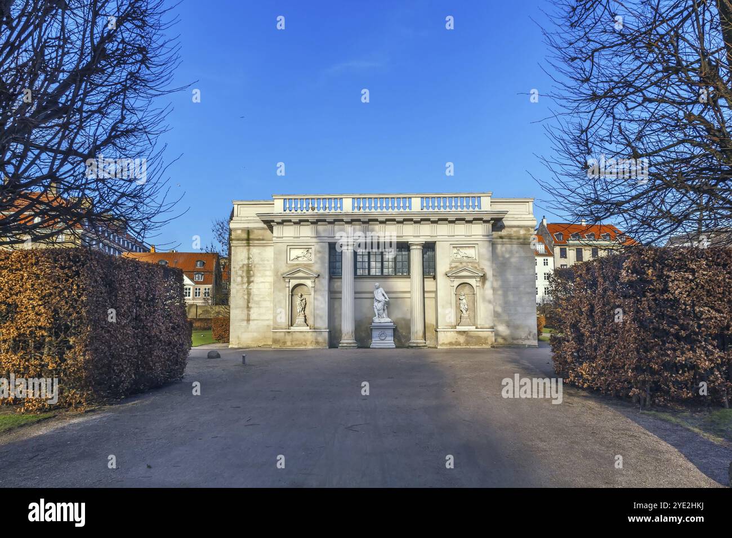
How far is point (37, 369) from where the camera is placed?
8.17 m

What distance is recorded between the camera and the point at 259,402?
30.0 ft

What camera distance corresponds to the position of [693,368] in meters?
8.11

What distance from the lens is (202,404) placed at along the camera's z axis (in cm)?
893

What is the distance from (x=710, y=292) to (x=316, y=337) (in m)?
19.0

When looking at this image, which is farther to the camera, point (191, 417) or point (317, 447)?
point (191, 417)

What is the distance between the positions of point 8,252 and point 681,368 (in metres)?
13.8

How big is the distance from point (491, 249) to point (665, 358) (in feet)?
55.6

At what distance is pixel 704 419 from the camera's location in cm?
744

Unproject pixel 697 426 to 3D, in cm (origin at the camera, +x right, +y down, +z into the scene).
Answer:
(568, 271, 706)

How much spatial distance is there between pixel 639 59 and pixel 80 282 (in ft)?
35.5

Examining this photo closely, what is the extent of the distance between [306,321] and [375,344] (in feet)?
14.1

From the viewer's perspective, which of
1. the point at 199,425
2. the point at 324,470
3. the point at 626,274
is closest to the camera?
the point at 324,470

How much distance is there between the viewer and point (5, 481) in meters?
4.95

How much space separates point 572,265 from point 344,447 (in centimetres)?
800

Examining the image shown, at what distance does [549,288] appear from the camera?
15.9 m

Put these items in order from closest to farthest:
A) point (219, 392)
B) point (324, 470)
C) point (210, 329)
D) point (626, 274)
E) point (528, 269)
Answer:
point (324, 470), point (626, 274), point (219, 392), point (528, 269), point (210, 329)

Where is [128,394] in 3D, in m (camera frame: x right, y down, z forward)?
(-5.66, 2.99, 9.80)

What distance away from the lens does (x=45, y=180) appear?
19.5 feet

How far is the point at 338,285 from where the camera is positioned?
2581cm

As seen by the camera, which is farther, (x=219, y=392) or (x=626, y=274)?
(x=219, y=392)

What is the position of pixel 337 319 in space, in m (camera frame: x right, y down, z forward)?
(-1.80, 3.15, 25.50)

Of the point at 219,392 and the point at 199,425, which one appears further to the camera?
the point at 219,392
